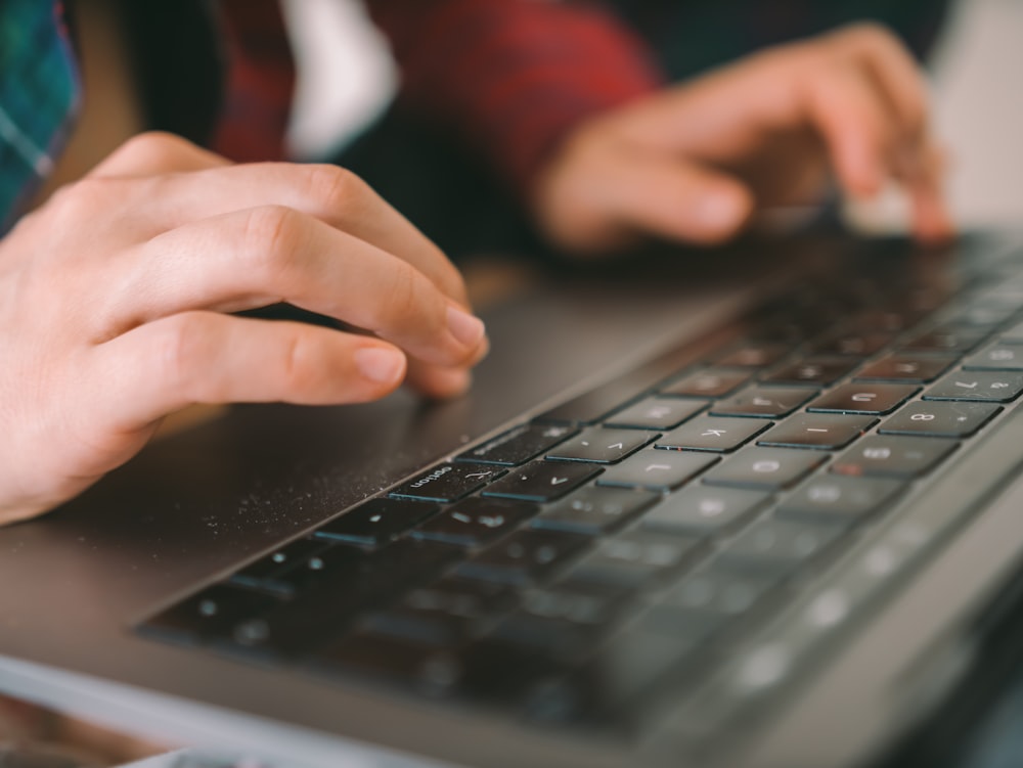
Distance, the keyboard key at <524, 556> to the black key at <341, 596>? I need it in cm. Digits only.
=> 2.1
